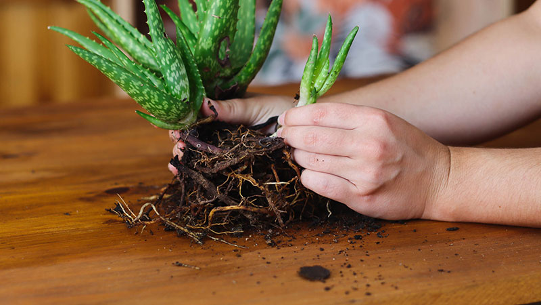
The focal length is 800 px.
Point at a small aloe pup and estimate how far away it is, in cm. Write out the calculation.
Position in the image: (321, 66)
Endpoints: (275, 135), (355, 27)
Apparent size = √((355 - 275)² + (135 - 27)²) = 134 px
Real size ≈ 10.2 cm
Distance from the camera = focal length · real size / apparent size = 800 · 10.2 / 134 = 60.9 cm
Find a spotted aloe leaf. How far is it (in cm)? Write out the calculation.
Position in the image: (140, 89)
Endpoints: (68, 45), (187, 117)
Apparent size = √((187 - 68)² + (117 - 45)²) = 139 px
Real size ≈ 10.1 cm
Distance from the camera = focal length · real size / apparent size = 800 · 10.1 / 139 = 58.1 cm
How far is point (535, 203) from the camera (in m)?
0.580
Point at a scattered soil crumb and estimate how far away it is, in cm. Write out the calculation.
Position in the image: (314, 272)
Endpoints: (299, 271), (330, 274)
Apparent size = √((330 - 299)² + (274 - 271)²) = 31 px
Real size ≈ 2.0 cm
Distance from the camera = focal length · real size / apparent size = 800 · 2.0 / 31 = 51.6 cm
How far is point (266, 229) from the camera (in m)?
0.597
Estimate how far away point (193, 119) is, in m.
0.622
